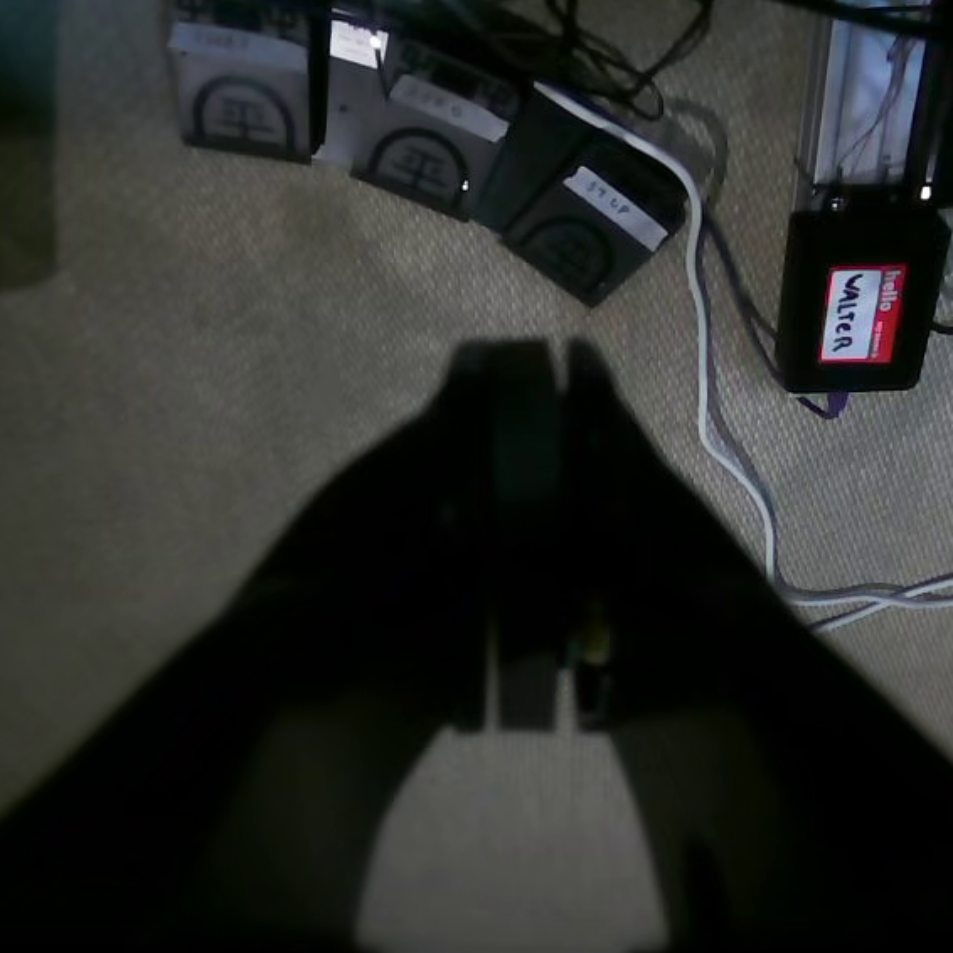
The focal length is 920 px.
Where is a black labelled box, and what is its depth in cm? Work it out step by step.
Position in the image: (859, 310)
Edge pixels: (852, 389), (872, 199)
Size in pixels = √((872 − 852)² + (389 − 199)²) = 191 px
True size ≈ 14.5 cm
Depth = focal length × true size ÷ size in pixels = 920 × 14.5 ÷ 191 = 69.8 cm
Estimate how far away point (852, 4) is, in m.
0.56
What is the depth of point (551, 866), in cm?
115.0
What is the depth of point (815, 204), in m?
0.66
